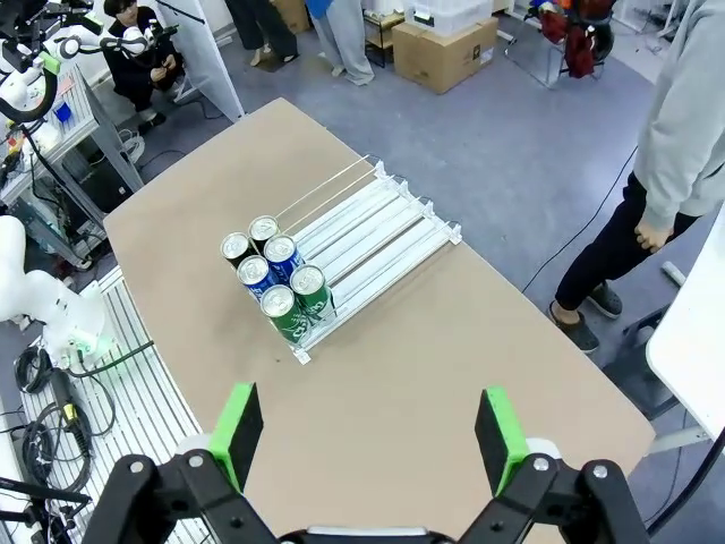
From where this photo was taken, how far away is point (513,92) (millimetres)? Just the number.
2252
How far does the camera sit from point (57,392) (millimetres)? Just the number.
801
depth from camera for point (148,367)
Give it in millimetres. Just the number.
858
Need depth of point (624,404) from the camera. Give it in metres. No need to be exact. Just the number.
0.59
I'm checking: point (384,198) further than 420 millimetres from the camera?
Yes.
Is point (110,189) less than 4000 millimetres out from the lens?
Yes.
